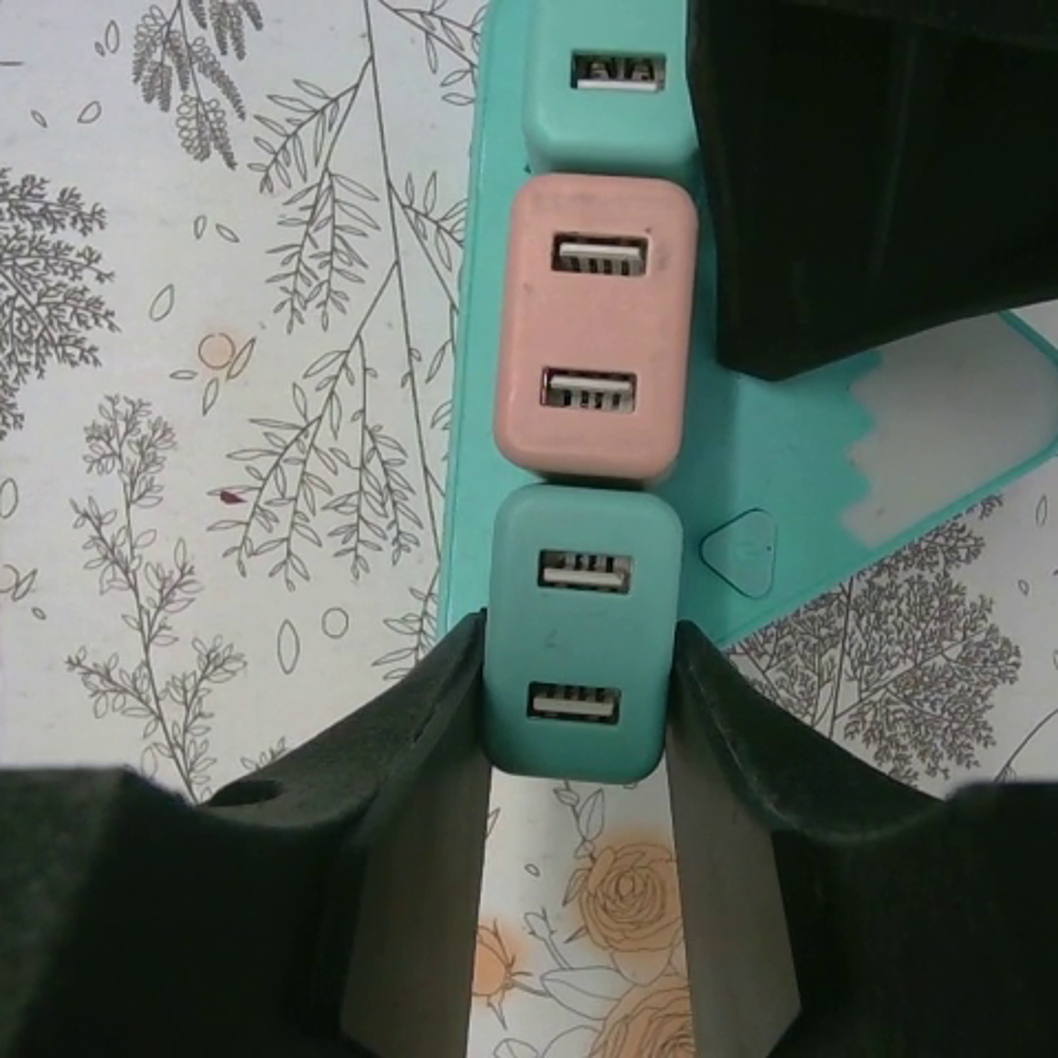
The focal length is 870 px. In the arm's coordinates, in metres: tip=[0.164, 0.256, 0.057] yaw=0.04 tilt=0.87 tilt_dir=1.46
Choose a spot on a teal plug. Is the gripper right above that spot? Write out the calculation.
Teal plug: at (583, 578)
Where the gripper would land: (580, 636)
Offset right in the picture ≈ -0.005 m
Offset up in the picture ≈ 0.012 m
Picture right, in the arm's axes = (cos(yaw), sin(yaw)) = (cos(0.04), sin(0.04)) = (0.999, 0.040)
Picture up, in the arm's axes = (-sin(yaw), cos(yaw)) = (-0.040, 0.999)
Move = offset right * picture right + offset up * picture up = -0.005 * (0.999, 0.040) + 0.012 * (-0.040, 0.999) = (-0.005, 0.012) m
New position = tip + move = (0.164, 0.256) + (-0.005, 0.012) = (0.159, 0.268) m
Distance to move = sqrt((-0.005)^2 + 0.012^2) = 0.013 m
Lined up (within 0.02 m)? 0.013 < 0.02, so yes
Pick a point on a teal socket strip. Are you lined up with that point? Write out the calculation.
Teal socket strip: at (774, 474)
Where the gripper would land: (580, 636)
Offset right in the picture ≈ 0.037 m
Offset up in the picture ≈ 0.029 m
Picture right, in the arm's axes = (cos(yaw), sin(yaw)) = (cos(0.04), sin(0.04)) = (0.999, 0.040)
Picture up, in the arm's axes = (-sin(yaw), cos(yaw)) = (-0.040, 0.999)
Move = offset right * picture right + offset up * picture up = 0.037 * (0.999, 0.040) + 0.029 * (-0.040, 0.999) = (0.036, 0.030) m
New position = tip + move = (0.164, 0.256) + (0.036, 0.030) = (0.200, 0.286) m
Distance to move = sqrt(0.036^2 + 0.030^2) = 0.047 m
Lined up (within 0.02 m)? 0.047 >= 0.02, so no
